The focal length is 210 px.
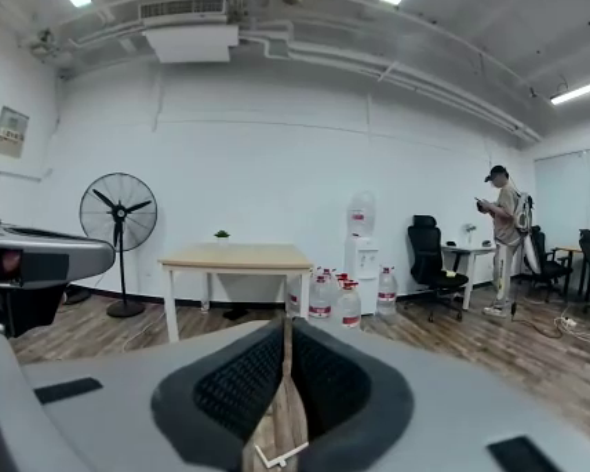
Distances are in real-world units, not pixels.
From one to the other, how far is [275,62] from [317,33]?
629mm

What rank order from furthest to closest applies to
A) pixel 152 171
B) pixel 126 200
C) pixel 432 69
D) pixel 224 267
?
pixel 432 69, pixel 152 171, pixel 126 200, pixel 224 267

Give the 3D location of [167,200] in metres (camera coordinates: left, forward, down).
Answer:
(1.341, 1.962, -0.351)

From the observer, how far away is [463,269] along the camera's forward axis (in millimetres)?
2456

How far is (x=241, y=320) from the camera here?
6.338 ft

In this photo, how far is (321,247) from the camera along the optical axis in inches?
88.89

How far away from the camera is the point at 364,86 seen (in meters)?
2.191

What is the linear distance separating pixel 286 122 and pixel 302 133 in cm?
22.2

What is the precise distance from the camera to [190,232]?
203.4cm

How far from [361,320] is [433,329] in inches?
27.64

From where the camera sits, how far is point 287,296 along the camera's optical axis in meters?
2.127

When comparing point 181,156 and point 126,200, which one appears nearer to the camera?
point 126,200

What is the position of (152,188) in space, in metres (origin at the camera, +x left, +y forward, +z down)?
(1.524, 1.922, -0.484)

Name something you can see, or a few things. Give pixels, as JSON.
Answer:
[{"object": "person", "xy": [499, 239]}]

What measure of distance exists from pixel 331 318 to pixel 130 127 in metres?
2.894

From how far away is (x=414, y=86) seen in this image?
1.912 meters

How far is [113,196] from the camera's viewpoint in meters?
1.533

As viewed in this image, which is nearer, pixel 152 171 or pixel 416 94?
pixel 152 171
